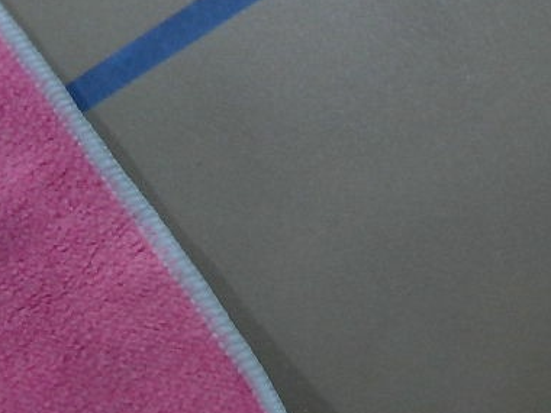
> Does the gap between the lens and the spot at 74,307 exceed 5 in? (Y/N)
Y
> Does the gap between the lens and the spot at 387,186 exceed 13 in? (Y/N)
N
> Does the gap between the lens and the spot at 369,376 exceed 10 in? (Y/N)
N
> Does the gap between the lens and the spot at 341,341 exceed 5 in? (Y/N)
Y
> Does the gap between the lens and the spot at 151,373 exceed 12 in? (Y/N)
N
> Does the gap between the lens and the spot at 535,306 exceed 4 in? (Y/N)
Y
